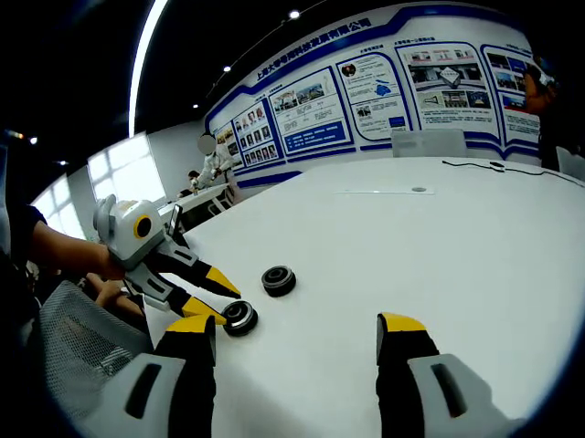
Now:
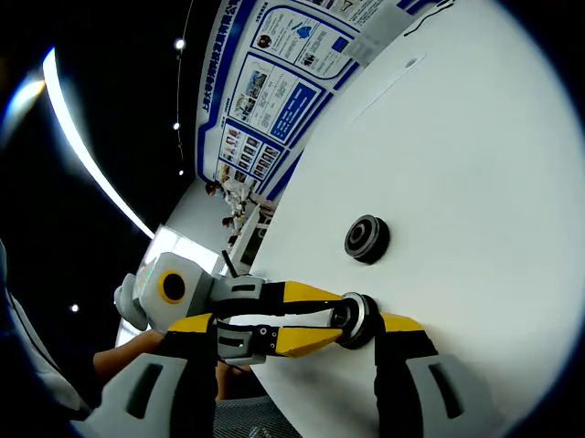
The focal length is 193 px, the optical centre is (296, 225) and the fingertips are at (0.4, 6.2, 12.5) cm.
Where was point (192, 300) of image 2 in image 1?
[146, 243]
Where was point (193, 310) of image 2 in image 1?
[143, 249]
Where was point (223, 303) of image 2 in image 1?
[164, 256]
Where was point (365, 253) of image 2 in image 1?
[271, 287]
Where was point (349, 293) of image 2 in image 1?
[246, 302]
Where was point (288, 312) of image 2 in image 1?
[203, 286]
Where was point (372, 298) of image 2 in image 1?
[257, 315]
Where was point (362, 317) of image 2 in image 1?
[244, 320]
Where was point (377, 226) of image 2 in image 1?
[288, 278]
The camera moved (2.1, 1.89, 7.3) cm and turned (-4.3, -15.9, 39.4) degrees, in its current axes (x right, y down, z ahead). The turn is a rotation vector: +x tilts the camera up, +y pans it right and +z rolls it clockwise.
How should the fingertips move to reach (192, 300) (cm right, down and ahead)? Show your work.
Same point in image 1: (146, 243)
Lens distortion: too large to triangulate
Depth ~ 13.6 cm
Right of the camera ~ -8.7 cm
Down from the camera ~ 6.3 cm
Offset = (right, down, depth) - fingertips = (-8.7, 6.3, 13.6) - (0.4, 6.2, 12.5) = (-9.1, 0.1, 1.1) cm
Would the fingertips close on that exact spot? no
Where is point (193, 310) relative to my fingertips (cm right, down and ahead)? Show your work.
Same point in image 1: (143, 249)
Lens distortion: too large to triangulate
Depth ~ 13.5 cm
Right of the camera ~ -8.7 cm
Down from the camera ~ 7.2 cm
Offset = (right, down, depth) - fingertips = (-8.7, 7.2, 13.5) - (0.4, 6.2, 12.5) = (-9.1, 1.0, 1.0) cm
Would the fingertips close on that exact spot? no
